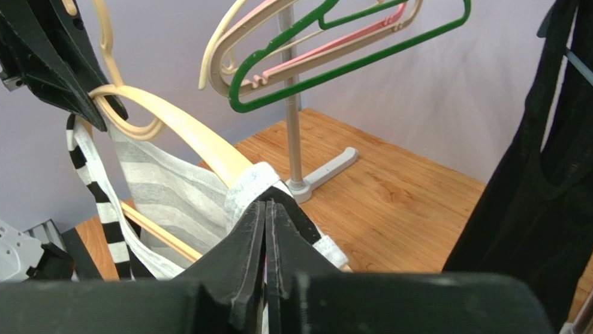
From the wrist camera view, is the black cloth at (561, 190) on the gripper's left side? no
